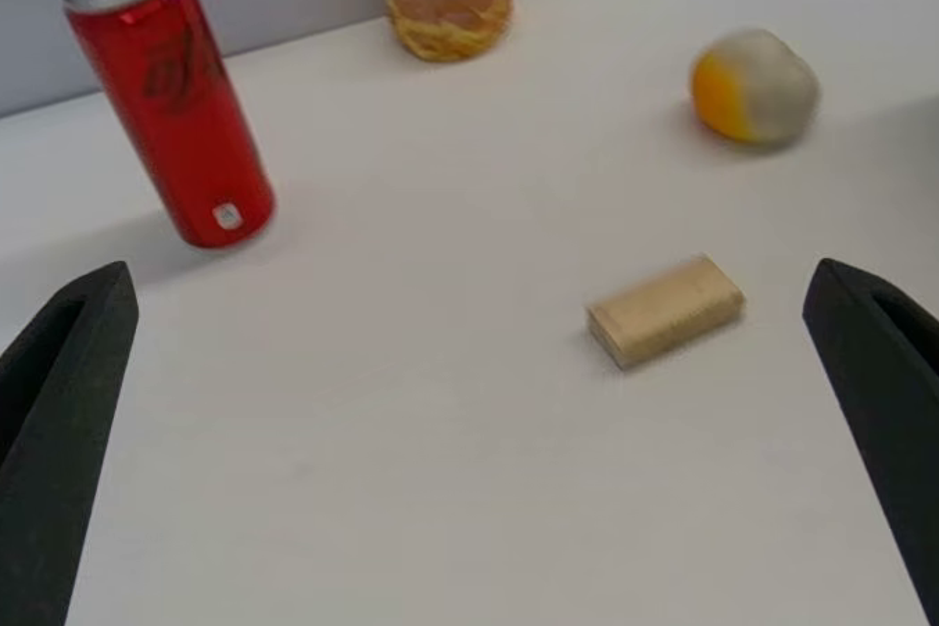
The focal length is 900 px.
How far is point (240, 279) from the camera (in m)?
0.469
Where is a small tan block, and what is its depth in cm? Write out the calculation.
Pixel: (663, 313)
Edge pixels: (599, 341), (733, 282)
Span in pixels = sqrt((733 - 599)^2 + (341 - 282)^2) = 146 px
True span: about 6.5 cm
Distance = focal length * true span / span in pixels = 900 * 6.5 / 146 = 40.1 cm
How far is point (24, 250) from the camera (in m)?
0.515
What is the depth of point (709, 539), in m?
0.333
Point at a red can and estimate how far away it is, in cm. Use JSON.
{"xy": [133, 10], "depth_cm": 37.3}
